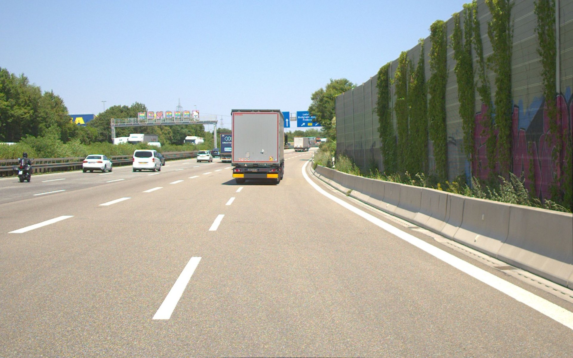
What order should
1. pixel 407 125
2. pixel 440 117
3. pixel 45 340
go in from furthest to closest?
pixel 407 125, pixel 440 117, pixel 45 340

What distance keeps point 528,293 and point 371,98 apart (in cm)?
4483

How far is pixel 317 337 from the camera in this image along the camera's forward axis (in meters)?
8.84

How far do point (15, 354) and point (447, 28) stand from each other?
2507 centimetres

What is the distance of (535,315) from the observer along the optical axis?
396 inches

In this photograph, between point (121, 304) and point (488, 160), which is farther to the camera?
point (488, 160)

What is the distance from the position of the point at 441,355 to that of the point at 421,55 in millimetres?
30286

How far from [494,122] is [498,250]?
32.3ft

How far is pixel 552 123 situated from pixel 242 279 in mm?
9975

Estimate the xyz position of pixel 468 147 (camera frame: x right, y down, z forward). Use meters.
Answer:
(5.27, -0.79, 29.29)

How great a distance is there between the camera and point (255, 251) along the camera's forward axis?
55.6ft

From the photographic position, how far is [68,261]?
15.1 meters

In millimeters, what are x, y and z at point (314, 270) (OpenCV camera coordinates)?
(414, 1293, 14020)

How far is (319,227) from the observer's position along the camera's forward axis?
22689 mm

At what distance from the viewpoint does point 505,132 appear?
2470 centimetres

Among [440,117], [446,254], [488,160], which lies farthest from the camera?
[440,117]

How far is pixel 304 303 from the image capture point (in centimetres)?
1085

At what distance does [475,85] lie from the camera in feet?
89.4

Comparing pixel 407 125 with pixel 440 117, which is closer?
pixel 440 117

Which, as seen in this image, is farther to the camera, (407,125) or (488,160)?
(407,125)

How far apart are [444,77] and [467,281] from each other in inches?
775

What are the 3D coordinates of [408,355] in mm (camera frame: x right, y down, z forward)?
(973, 1403, 8015)

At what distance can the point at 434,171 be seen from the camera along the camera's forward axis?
34982 mm
